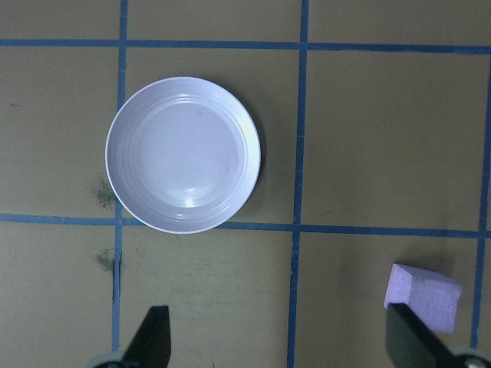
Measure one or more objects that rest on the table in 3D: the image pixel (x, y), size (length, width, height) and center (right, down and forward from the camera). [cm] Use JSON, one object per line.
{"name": "white plate", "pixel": [182, 153], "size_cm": [19.1, 18.8, 2.6], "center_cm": [-7.8, -3.6, 45.7]}

